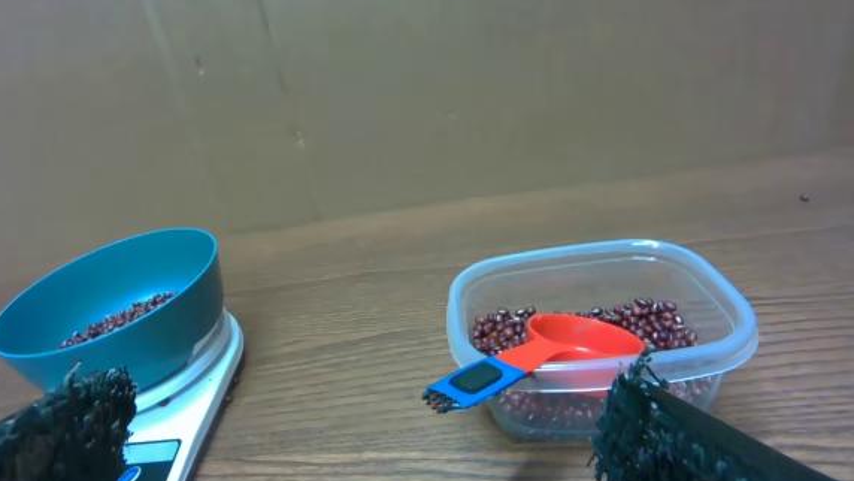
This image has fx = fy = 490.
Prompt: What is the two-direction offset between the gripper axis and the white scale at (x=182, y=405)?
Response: Left 13.8 cm and down 19.6 cm

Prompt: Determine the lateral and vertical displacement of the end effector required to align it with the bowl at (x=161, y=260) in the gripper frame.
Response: Left 19.6 cm and down 14.9 cm

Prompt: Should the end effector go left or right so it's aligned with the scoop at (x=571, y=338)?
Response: Right

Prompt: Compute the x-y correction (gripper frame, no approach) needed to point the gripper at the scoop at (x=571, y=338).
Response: Right 11.5 cm and down 10.9 cm

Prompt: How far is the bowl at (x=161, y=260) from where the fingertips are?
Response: 40.0 cm

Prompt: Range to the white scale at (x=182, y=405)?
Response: 34.8 cm

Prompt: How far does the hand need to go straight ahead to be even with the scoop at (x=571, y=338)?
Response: 15.7 cm

